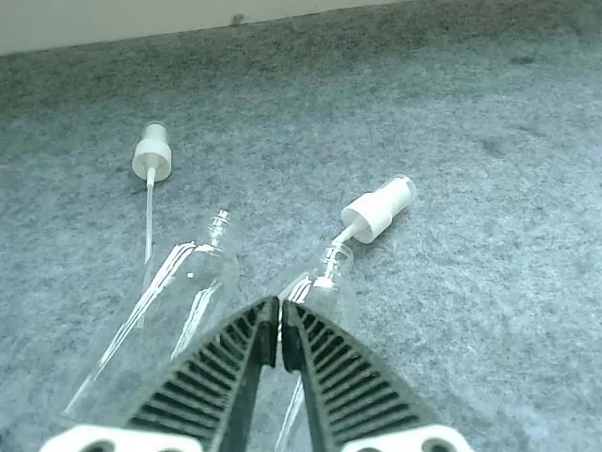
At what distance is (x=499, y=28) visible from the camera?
363 millimetres

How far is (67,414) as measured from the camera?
0.600 feet

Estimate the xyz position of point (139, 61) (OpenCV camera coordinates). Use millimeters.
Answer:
(-148, -141, 366)

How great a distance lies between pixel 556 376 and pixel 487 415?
0.04 metres

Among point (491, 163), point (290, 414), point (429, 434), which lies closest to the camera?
point (429, 434)

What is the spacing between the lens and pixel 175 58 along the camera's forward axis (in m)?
0.36

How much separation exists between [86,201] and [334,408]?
0.24m

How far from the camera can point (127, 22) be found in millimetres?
389

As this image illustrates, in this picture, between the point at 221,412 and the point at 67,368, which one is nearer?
the point at 221,412

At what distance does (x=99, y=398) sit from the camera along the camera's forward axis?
187 mm

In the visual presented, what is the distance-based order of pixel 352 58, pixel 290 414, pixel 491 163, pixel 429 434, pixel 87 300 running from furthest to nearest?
1. pixel 352 58
2. pixel 491 163
3. pixel 87 300
4. pixel 290 414
5. pixel 429 434

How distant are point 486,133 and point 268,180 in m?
0.15

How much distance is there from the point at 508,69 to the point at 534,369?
23.9 cm

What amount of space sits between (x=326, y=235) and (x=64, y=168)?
0.612ft

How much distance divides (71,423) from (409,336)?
0.15 m

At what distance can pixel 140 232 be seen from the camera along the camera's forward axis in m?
0.25

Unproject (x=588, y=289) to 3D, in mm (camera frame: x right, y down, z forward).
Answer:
(134, 31, 206)

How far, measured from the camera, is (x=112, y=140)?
0.987ft

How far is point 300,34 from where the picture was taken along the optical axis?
0.38 m

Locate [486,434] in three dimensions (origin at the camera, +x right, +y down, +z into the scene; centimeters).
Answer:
(6.9, 8.2, 16.9)

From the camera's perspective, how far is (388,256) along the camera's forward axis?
22.5 centimetres

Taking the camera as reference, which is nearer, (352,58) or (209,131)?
(209,131)

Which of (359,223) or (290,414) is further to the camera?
(359,223)
